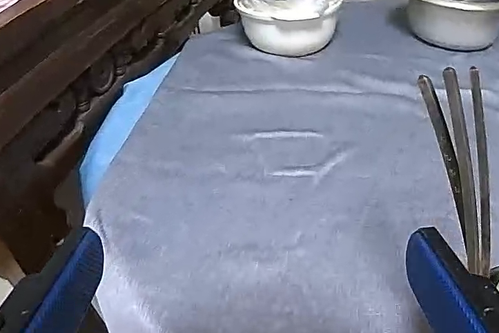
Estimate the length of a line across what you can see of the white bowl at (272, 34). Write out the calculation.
Physical size ≈ 15.5 cm
Opposite edges: (243, 27), (336, 26)
Size in the image = √((336 − 243)² + (27 − 26)²) = 93 px
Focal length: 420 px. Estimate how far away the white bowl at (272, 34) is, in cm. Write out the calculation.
Distance = focal length × physical size / size in the image = 420 × 15.5 / 93 = 70.0 cm
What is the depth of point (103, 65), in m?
0.590
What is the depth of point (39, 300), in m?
0.080
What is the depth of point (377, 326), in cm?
30.0
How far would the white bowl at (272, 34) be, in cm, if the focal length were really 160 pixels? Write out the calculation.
Distance = focal length × physical size / size in the image = 160 × 15.5 / 93 = 26.7 cm
